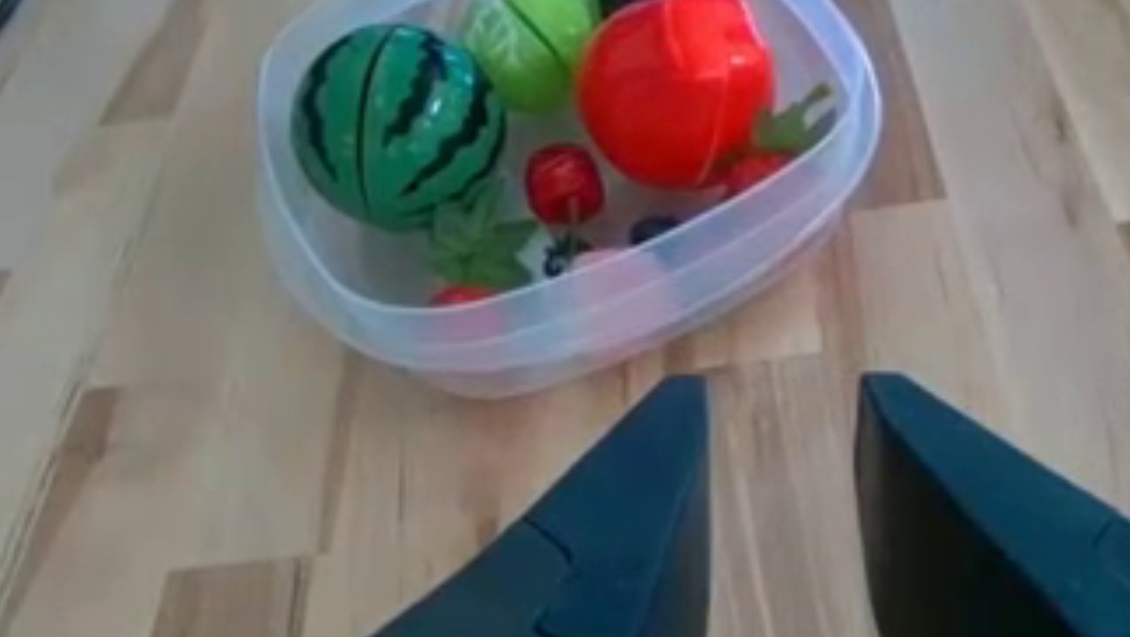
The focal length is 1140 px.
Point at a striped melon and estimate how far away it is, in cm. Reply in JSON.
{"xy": [400, 113], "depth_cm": 30.3}
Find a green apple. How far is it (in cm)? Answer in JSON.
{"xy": [533, 19], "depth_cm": 32.8}
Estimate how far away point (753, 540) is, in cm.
26.6
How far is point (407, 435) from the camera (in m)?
0.301
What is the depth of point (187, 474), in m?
0.302
